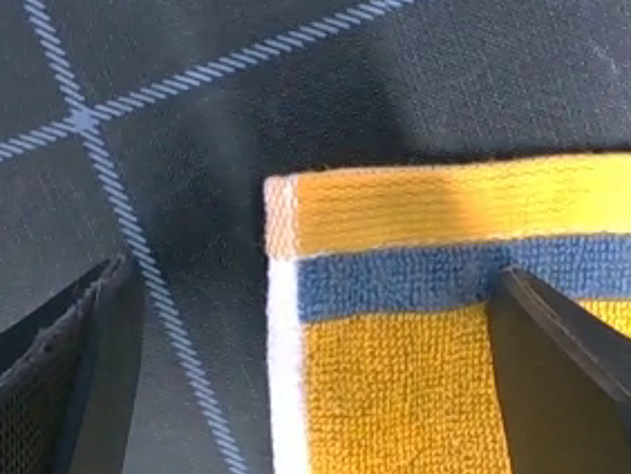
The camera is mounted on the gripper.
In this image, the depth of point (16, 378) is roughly four inches.
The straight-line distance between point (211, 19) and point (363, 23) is one inch.
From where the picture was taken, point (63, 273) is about six inches away.
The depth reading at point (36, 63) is six inches.
